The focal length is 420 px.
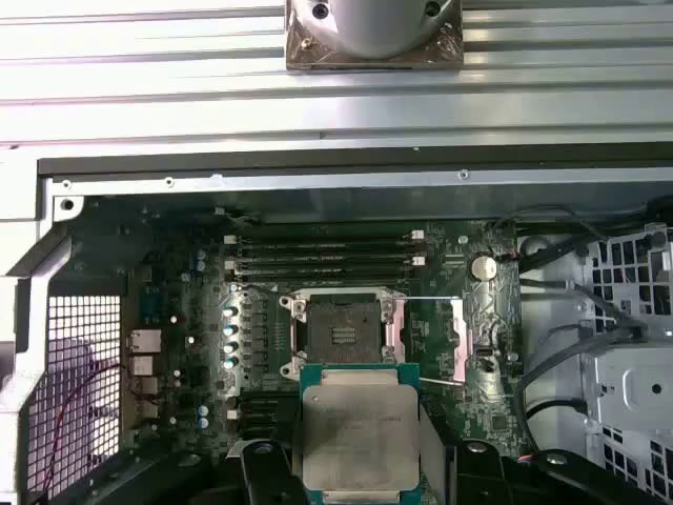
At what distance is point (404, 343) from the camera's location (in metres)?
0.334

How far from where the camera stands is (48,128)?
0.364m

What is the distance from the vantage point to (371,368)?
169 mm

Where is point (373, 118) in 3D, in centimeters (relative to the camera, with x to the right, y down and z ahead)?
(3.5, -12.1, 36.4)

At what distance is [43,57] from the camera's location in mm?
369

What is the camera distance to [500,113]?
1.182 feet

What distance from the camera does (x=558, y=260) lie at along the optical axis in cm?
35.3

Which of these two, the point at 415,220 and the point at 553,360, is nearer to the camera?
the point at 553,360

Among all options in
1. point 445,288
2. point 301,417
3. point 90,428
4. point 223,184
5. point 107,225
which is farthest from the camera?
point 445,288

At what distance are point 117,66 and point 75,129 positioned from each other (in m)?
0.067

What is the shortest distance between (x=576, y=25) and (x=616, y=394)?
1.053ft

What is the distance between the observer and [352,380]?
16.1 centimetres

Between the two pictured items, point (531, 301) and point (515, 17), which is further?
point (515, 17)

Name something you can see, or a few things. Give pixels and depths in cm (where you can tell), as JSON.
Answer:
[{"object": "thin wire locking lever", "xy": [431, 297]}, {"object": "cpu cover", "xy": [433, 337], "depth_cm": 33.4}]

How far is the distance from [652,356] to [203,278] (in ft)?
1.037

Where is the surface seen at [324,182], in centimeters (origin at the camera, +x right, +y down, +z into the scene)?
(-0.4, -3.5, 19.5)

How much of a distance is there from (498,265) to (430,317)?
0.070 m

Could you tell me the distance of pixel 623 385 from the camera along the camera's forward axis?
0.249 m
